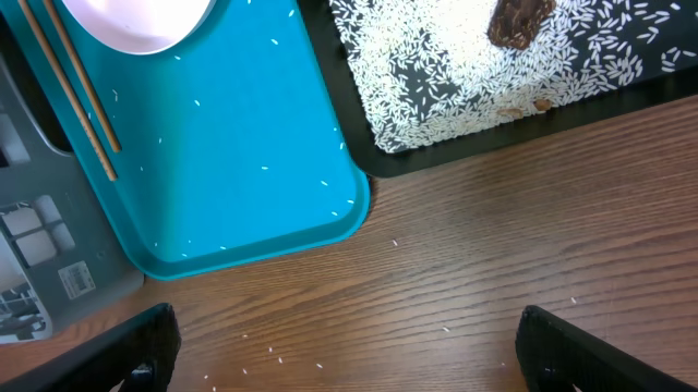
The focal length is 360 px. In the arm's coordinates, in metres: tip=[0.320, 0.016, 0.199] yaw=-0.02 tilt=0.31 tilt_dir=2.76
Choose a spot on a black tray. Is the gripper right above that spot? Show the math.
Black tray: at (670, 87)
Where the gripper would land: (419, 166)
Offset right in the image ~ 0.145 m
Offset up in the image ~ 0.059 m
Image right, in the arm's axes = (cos(yaw), sin(yaw)) = (cos(-0.02), sin(-0.02)) = (1.000, -0.020)
Image up, in the arm's axes = (-sin(yaw), cos(yaw)) = (0.020, 1.000)
Move = offset right * image right + offset up * image up = 0.145 * (1.000, -0.020) + 0.059 * (0.020, 1.000) = (0.146, 0.056) m
Goal = tip + move = (0.320, 0.016) + (0.146, 0.056) = (0.466, 0.072) m
Length of the move = sqrt(0.146**2 + 0.056**2) = 0.156 m
Lined up (within 0.02 m)? 0.156 >= 0.02, so no
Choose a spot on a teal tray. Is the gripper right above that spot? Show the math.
Teal tray: at (238, 191)
Where the gripper would land: (419, 166)
Offset right in the image ~ -0.171 m
Offset up in the image ~ -0.042 m
Image right, in the arm's axes = (cos(yaw), sin(yaw)) = (cos(-0.02), sin(-0.02)) = (1.000, -0.020)
Image up, in the arm's axes = (-sin(yaw), cos(yaw)) = (0.020, 1.000)
Move = offset right * image right + offset up * image up = -0.171 * (1.000, -0.020) + (-0.042) * (0.020, 1.000) = (-0.172, -0.039) m
Goal = tip + move = (0.320, 0.016) + (-0.172, -0.039) = (0.148, -0.023) m
Length of the move = sqrt((-0.172)**2 + (-0.039)**2) = 0.176 m
Lined up (within 0.02 m)? 0.176 >= 0.02, so no
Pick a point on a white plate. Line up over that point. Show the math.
White plate: at (139, 26)
Where the gripper would land: (419, 166)
Offset right in the image ~ -0.258 m
Offset up in the image ~ 0.105 m
Image right, in the arm's axes = (cos(yaw), sin(yaw)) = (cos(-0.02), sin(-0.02)) = (1.000, -0.020)
Image up, in the arm's axes = (-sin(yaw), cos(yaw)) = (0.020, 1.000)
Move = offset right * image right + offset up * image up = -0.258 * (1.000, -0.020) + 0.105 * (0.020, 1.000) = (-0.256, 0.110) m
Goal = tip + move = (0.320, 0.016) + (-0.256, 0.110) = (0.064, 0.126) m
Length of the move = sqrt((-0.256)**2 + 0.110**2) = 0.279 m
Lined up to begin with (within 0.02 m)? 0.279 >= 0.02, so no
